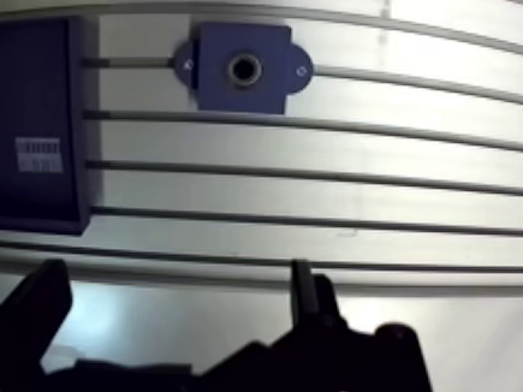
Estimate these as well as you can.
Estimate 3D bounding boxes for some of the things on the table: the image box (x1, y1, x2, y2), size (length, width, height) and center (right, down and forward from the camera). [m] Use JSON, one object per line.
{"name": "blue mounting block", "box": [174, 23, 314, 114], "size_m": [0.117, 0.074, 0.026], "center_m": [-0.016, -0.110, 0.382]}

